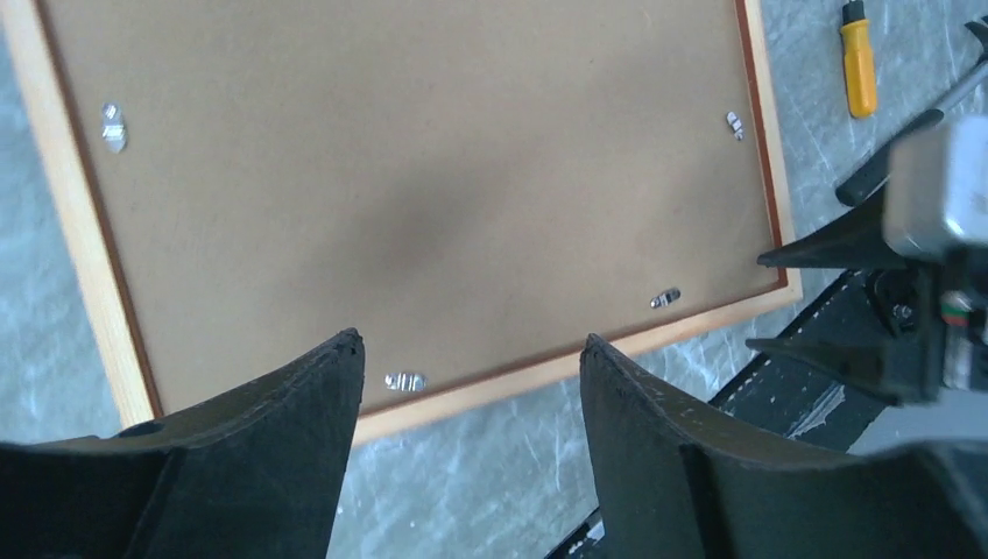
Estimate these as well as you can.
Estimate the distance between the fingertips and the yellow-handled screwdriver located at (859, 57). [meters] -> ~0.429 m.
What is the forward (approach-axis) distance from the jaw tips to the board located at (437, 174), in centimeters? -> ~15.5 cm.
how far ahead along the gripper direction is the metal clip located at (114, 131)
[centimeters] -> ~13.2 cm.
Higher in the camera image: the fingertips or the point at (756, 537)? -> The fingertips.
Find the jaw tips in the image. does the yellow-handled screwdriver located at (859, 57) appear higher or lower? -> Higher.
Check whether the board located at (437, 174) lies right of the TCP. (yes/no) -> No.
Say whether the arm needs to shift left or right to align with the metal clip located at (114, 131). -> Left.
